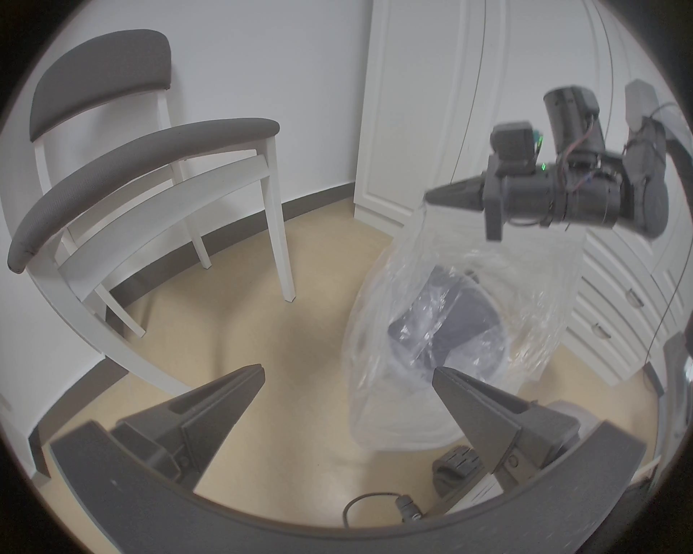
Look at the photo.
Q1. The spot at column 185, row 290: more than 10 inches from the lens or not? Answer yes or no.
A1. yes

Q2. Tell me which of the spot at column 288, row 146 and the spot at column 199, row 282 is more distant from the lens.
A2. the spot at column 288, row 146

Q3. what is distance of the spot at column 293, row 289 to the camera
A3. about 20.0 inches

Q4. how much deeper in the frame is the spot at column 331, row 211 than the spot at column 281, row 172
A4. about 10.2 inches

Q5. Using depth, how far is the spot at column 185, row 290 from the spot at column 331, row 211?
A5. about 29.7 inches

Q6. What is the distance between the camera and the spot at column 320, row 209?
A6. about 37.8 inches

